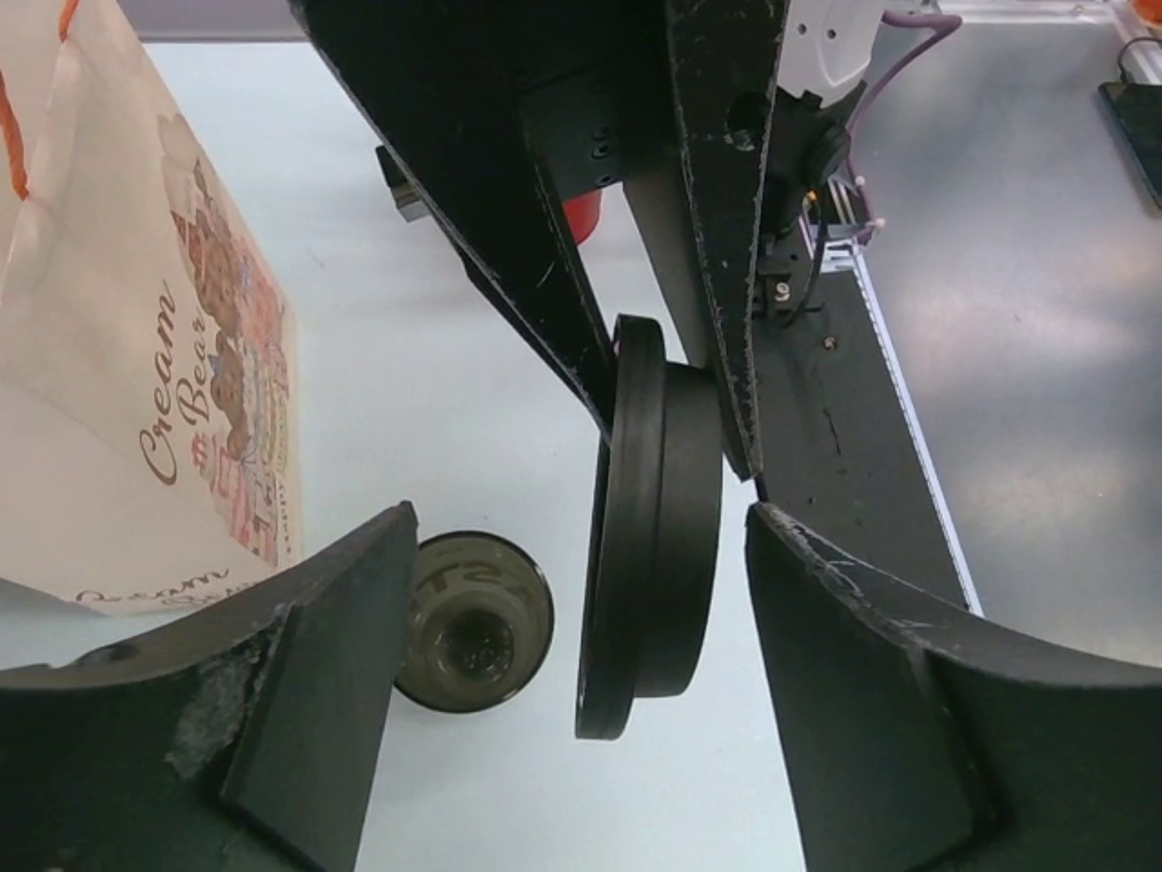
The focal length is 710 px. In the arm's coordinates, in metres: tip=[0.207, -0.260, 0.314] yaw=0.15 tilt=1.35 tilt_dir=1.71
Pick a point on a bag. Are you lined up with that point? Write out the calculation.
Bag: at (151, 455)
Going straight down, the gripper lands at: (554, 702)
Gap right in the picture ≈ -0.159 m
Gap up in the picture ≈ 0.065 m
Picture right, in the arm's axes = (cos(yaw), sin(yaw)) = (cos(0.15), sin(0.15)) = (0.989, 0.149)
Picture up, in the arm's axes = (-sin(yaw), cos(yaw)) = (-0.149, 0.989)
Move = gap right * picture right + gap up * picture up = -0.159 * (0.989, 0.149) + 0.065 * (-0.149, 0.989) = (-0.167, 0.041) m
Target = tip + move = (0.207, -0.260) + (-0.167, 0.041) = (0.040, -0.219) m
Distance to move = sqrt((-0.167)^2 + 0.041^2) = 0.172 m
Lined up (within 0.02 m)? 0.172 >= 0.02, so no
